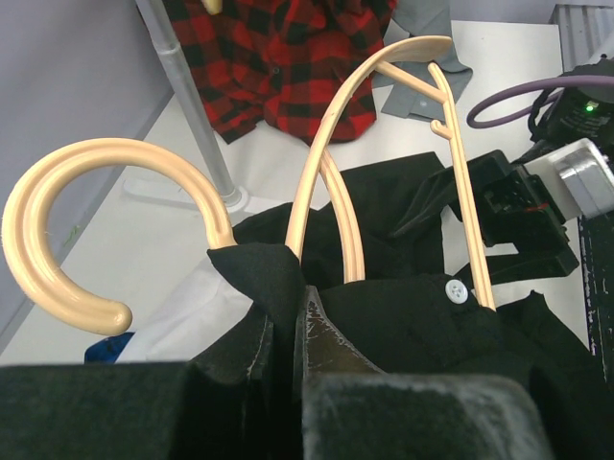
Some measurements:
- Quick one: depth of the shirt near (403, 326)? Write "can't see it" for anything that's not in the picture.
- Maybe 14.6 centimetres.
- How far is pixel (390, 339) from where the picture was taken?
- It's about 14.3 centimetres away.
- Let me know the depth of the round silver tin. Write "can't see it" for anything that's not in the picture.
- can't see it
- How much distance separates the camera from the white button? Write "can't see it" for anything that's not in the picture.
- Depth: 16.7 centimetres.
- Give me the range from the camera to pixel (528, 52).
- Around 68.2 centimetres.
